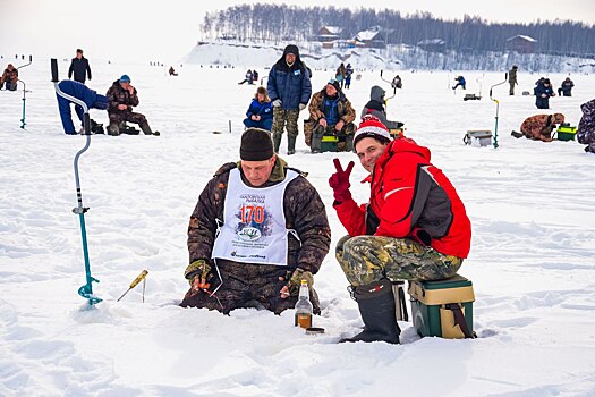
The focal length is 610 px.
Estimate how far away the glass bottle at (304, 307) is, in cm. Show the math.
Endpoints: (305, 280), (303, 328)
True size ≈ 28.0 cm
Size in pixels = √((305 - 303)² + (328 - 280)²) = 48 px
Depth = focal length × true size / size in pixels = 610 × 28.0 / 48 = 355.8 cm
